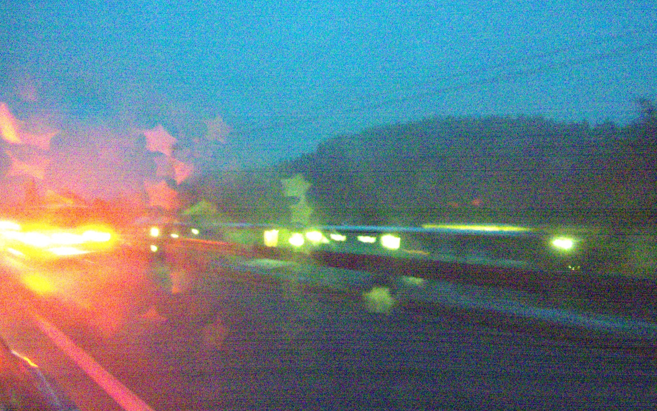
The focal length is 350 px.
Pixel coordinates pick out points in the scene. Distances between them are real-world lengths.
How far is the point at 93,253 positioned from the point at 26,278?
1441 millimetres

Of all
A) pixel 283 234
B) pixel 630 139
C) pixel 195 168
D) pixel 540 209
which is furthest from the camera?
pixel 283 234

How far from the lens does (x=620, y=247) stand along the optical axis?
44.8 ft

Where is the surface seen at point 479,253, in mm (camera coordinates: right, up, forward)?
(12433, -3848, 29032)

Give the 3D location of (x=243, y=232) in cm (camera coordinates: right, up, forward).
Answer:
(-1129, -350, 4653)

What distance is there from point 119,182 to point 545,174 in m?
18.5

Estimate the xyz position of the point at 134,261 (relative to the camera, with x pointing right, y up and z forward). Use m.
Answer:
(-6.58, -1.84, 11.78)

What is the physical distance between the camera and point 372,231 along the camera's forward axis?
122ft

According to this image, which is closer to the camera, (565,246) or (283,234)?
(565,246)

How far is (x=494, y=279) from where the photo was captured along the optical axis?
27.9 metres

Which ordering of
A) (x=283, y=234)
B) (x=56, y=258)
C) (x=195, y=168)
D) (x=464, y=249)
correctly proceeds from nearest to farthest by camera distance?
(x=195, y=168), (x=56, y=258), (x=464, y=249), (x=283, y=234)

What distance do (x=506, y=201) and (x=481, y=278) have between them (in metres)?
12.3

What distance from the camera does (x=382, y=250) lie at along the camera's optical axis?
1392 inches

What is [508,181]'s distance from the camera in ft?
59.5

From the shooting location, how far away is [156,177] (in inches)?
139

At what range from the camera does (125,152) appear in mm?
3632

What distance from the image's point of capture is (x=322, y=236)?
41364 millimetres

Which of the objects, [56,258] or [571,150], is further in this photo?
[571,150]

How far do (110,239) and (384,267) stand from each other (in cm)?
2875

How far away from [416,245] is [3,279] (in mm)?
29571

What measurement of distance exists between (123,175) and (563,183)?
2168cm

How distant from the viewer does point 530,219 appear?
1917 cm

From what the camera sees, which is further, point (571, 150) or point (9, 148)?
point (571, 150)
